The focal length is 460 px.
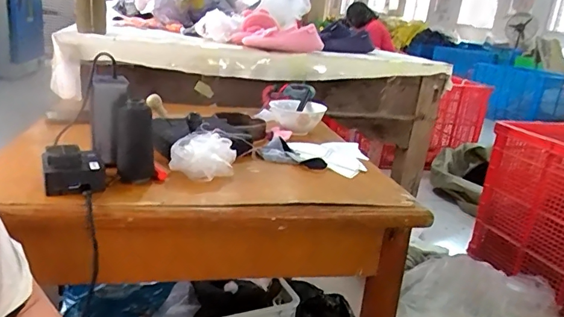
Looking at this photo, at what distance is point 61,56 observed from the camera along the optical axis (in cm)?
108.0

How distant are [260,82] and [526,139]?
94.5 centimetres

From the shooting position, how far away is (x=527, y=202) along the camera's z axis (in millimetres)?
1503

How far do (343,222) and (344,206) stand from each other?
23 mm

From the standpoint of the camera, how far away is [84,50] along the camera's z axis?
1.069m

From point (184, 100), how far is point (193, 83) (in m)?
0.052

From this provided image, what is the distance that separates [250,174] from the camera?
0.717 m

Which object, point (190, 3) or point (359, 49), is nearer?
point (359, 49)

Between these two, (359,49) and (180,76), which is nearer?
(180,76)

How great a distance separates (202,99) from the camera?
122.6 cm

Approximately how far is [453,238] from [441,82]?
80.9 centimetres

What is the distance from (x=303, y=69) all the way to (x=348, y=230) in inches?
28.44

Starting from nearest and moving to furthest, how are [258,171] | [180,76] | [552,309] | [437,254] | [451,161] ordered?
[258,171], [180,76], [552,309], [437,254], [451,161]

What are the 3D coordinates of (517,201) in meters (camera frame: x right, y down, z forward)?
(0.810, 0.148, 1.563)

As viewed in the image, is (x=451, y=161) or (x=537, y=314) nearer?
(x=537, y=314)

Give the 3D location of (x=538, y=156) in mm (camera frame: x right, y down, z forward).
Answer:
(820, -7, 1452)

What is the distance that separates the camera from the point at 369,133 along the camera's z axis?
1393 mm

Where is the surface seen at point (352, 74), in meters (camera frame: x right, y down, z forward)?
(0.203, -0.243, 1.317)

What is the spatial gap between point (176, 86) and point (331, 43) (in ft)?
2.000

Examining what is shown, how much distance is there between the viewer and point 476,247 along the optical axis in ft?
5.677

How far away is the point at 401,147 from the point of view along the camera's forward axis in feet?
4.641

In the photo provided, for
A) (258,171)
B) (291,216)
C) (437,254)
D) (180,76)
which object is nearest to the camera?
(291,216)

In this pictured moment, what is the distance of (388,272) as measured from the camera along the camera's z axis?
68.6 cm
